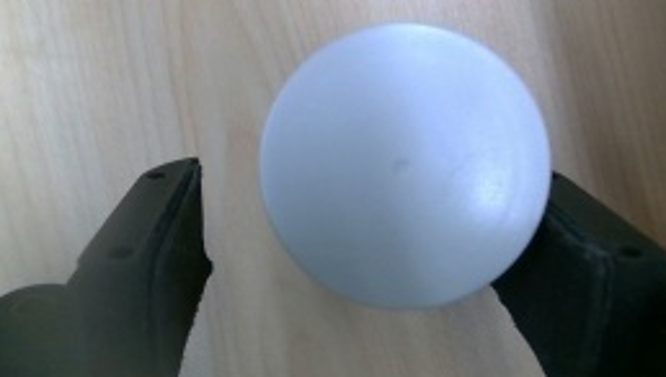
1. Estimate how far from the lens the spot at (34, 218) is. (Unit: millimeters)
139mm.
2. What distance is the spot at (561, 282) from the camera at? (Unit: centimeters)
8.0cm.
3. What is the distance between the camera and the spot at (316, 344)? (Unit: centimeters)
14.0cm.
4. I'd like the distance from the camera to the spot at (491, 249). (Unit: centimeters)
7.9cm.
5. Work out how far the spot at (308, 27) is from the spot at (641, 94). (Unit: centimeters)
7.7cm.
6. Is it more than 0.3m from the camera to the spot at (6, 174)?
No.
